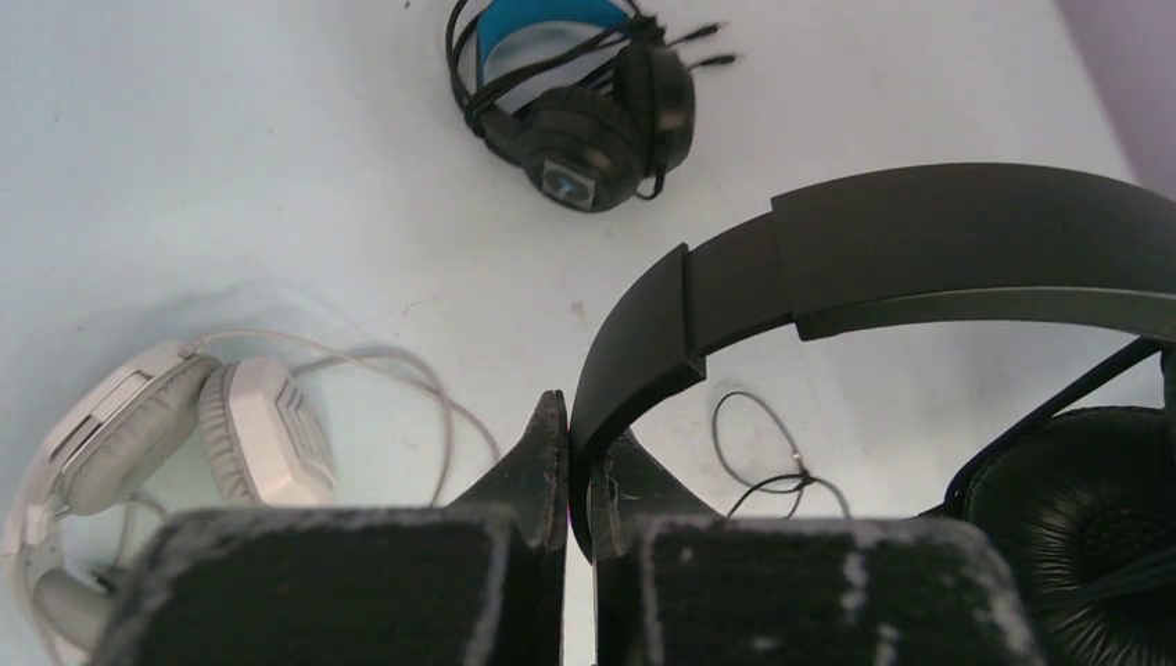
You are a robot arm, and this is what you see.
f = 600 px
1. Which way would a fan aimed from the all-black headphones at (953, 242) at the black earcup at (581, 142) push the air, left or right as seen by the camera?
left
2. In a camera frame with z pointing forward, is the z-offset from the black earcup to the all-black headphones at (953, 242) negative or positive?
negative
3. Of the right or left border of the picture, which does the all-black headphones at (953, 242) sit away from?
left
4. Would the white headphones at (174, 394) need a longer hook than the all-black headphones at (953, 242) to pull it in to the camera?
yes
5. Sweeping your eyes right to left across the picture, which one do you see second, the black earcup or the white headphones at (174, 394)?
the white headphones
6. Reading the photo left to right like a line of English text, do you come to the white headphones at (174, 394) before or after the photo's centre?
before
